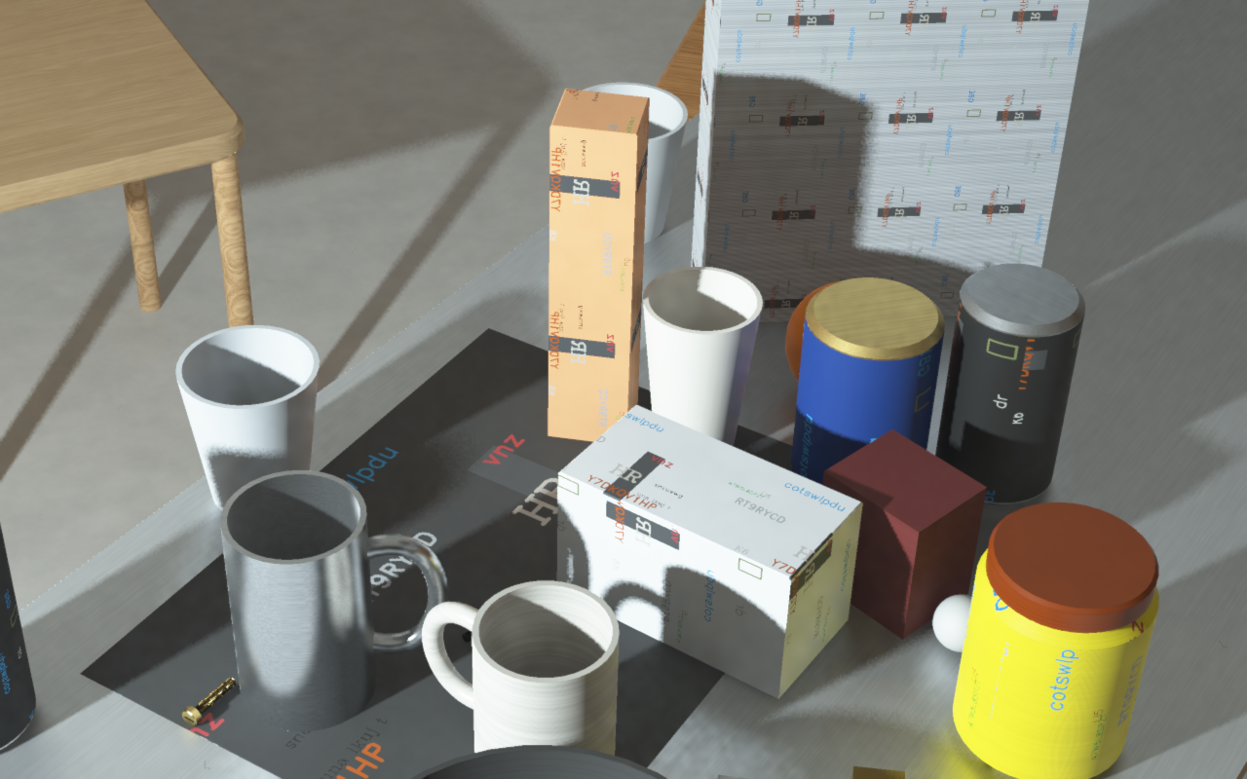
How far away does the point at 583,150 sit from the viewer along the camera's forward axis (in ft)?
3.48

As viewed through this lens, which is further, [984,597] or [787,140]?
[787,140]

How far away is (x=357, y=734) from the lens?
988mm

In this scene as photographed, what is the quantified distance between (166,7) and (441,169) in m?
0.69

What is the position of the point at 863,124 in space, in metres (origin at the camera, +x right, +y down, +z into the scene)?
(0.139, -0.154, 1.193)

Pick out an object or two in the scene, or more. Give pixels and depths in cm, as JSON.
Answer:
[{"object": "can", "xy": [1010, 379], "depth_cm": 108.2}, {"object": "mug", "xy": [536, 648], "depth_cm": 97.1}]

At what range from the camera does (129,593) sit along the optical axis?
106.3 cm

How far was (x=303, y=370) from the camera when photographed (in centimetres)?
110.6

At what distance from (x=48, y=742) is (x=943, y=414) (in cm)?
50.1

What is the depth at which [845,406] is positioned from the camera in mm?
1087

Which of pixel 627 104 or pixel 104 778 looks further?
pixel 627 104

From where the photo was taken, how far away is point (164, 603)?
3.468 feet

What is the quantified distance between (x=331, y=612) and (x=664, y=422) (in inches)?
8.24

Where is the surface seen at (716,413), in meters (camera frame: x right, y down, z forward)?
(0.051, 0.013, 1.135)

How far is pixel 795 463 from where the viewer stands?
114.2cm

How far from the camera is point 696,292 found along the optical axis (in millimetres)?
1150

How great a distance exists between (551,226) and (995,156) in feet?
0.95

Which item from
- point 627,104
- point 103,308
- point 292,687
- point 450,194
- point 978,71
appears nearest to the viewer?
point 292,687
